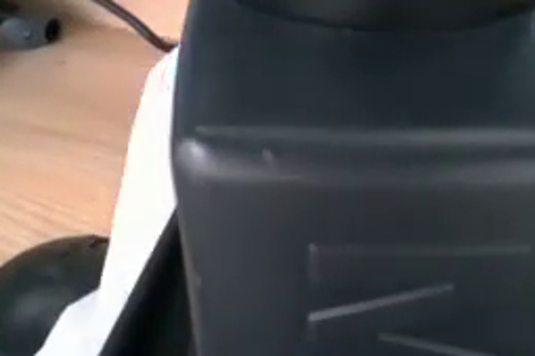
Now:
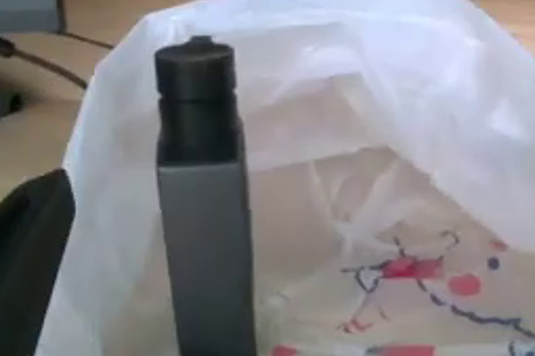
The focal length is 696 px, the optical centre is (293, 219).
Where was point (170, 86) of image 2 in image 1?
hidden
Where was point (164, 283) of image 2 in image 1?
out of view
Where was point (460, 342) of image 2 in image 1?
out of view
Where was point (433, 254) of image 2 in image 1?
out of view
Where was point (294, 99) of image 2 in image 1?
hidden
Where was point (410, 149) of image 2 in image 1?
out of view
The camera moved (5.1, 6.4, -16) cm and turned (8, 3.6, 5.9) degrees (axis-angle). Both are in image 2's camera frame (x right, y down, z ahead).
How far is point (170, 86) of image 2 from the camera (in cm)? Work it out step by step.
In image 1: hidden, so can't triangulate
Depth by eye ≈ 26.6 cm
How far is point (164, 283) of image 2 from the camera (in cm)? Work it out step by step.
In image 1: out of view, so can't triangulate
Depth by eye ≈ 35.3 cm
